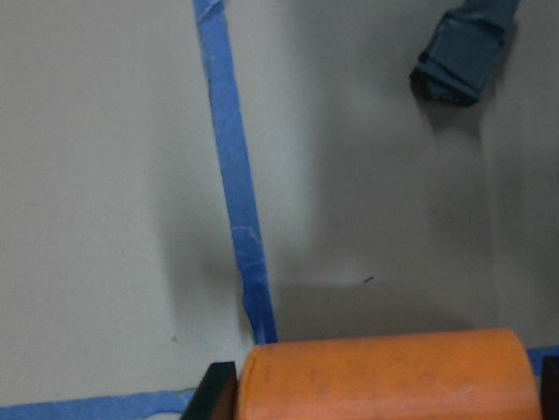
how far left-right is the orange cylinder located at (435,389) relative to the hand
Right: 1.1 cm

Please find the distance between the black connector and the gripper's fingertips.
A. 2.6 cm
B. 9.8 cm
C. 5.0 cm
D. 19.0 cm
B

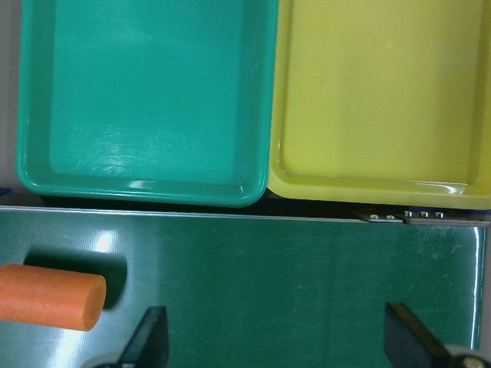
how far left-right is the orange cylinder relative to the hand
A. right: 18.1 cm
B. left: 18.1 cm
B

